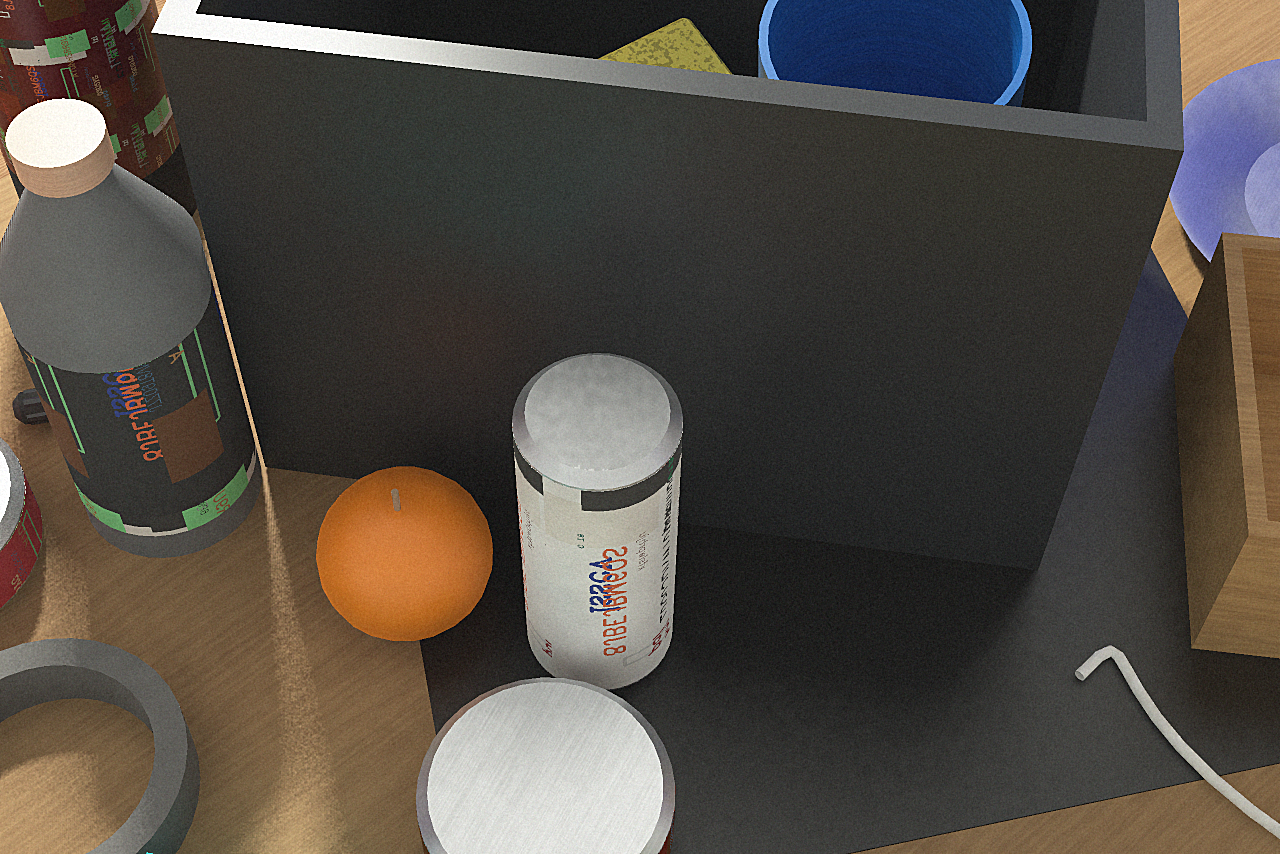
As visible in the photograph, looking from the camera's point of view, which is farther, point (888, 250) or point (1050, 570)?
point (1050, 570)

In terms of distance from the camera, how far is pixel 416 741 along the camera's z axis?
0.644 m

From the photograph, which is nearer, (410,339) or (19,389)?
(410,339)

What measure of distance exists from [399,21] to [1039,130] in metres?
0.345

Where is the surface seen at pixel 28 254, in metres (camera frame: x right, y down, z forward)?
(-0.193, -0.055, 0.577)

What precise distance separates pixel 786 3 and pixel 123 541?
31.4 cm

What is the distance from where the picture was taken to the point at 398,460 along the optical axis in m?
0.695

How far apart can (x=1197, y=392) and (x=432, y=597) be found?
0.998 ft

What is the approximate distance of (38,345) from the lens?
594 mm

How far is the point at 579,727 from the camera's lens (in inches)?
23.94

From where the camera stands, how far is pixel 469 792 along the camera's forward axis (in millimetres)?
593

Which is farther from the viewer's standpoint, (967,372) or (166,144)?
(166,144)

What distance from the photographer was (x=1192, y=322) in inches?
28.50

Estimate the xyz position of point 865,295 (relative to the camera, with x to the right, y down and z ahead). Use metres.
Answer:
(0.072, -0.042, 0.581)

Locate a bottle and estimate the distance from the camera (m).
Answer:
(124, 340), 0.589 m

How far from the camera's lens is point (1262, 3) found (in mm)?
886

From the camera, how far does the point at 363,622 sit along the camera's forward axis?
0.638 metres

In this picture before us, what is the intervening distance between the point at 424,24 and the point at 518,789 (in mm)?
342
